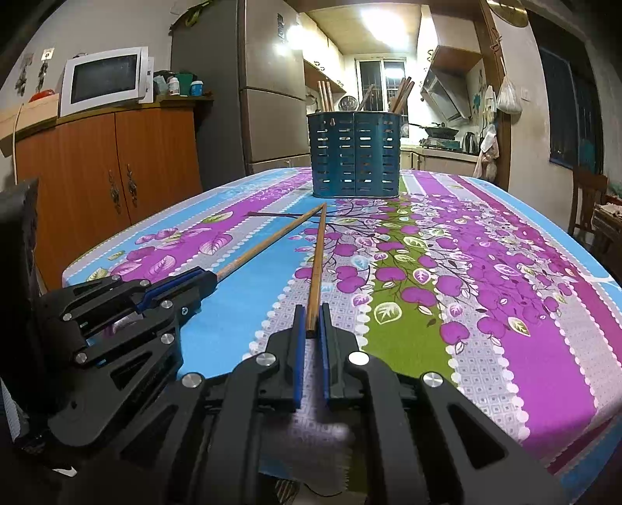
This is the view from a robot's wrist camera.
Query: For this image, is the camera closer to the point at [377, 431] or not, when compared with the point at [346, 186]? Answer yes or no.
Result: Yes
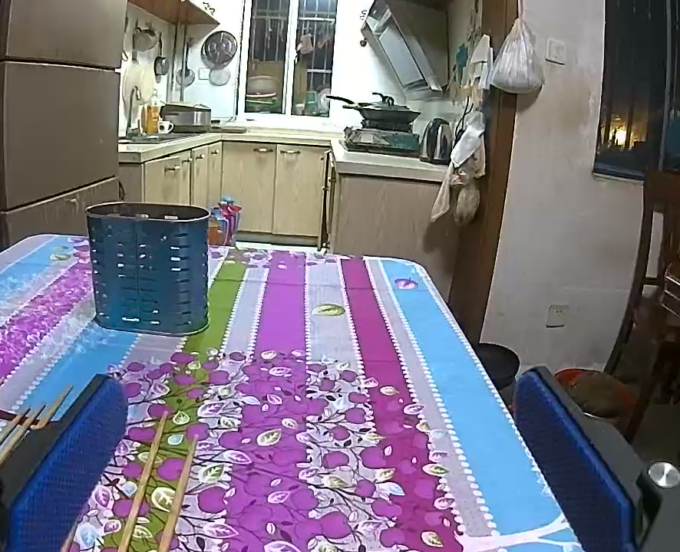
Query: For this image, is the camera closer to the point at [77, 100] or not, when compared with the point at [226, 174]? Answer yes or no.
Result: Yes
